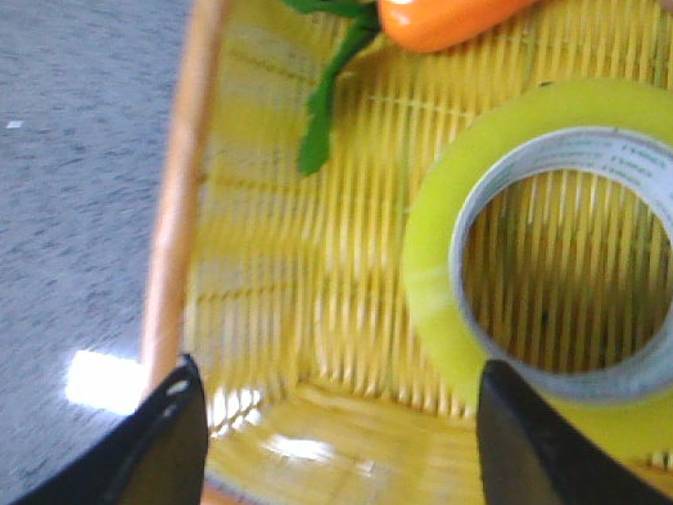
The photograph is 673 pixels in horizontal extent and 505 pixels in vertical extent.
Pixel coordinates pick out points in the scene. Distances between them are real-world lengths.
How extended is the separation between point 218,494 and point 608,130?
0.555ft

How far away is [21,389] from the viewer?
0.969 feet

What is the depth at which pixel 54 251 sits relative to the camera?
0.301 metres

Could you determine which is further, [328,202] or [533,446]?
[328,202]

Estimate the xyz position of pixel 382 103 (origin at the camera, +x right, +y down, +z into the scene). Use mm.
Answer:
(20, -64, 268)

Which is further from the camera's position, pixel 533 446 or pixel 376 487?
pixel 376 487

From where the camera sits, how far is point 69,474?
0.266ft

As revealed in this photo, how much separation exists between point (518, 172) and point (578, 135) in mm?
22

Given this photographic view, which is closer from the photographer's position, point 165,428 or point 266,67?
point 165,428

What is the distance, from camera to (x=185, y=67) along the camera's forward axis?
0.736 feet

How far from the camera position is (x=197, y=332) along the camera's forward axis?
22.2 centimetres

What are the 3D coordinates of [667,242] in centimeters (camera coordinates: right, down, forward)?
(12.4, -0.4, 23.8)

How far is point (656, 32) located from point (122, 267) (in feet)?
0.814

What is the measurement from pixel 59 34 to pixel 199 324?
190 millimetres

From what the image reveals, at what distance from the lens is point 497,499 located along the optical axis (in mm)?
100

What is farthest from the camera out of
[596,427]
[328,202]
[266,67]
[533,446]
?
[328,202]

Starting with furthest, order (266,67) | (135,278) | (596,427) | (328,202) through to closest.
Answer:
1. (135,278)
2. (328,202)
3. (266,67)
4. (596,427)

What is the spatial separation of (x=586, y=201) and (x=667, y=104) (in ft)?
0.183

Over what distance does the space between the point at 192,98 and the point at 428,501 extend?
15.6 cm

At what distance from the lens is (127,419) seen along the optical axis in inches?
3.72

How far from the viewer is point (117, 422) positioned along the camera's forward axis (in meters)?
0.283

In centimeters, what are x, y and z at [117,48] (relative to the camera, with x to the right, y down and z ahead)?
(-10.8, -10.1, 30.9)

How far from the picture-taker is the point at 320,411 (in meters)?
0.240
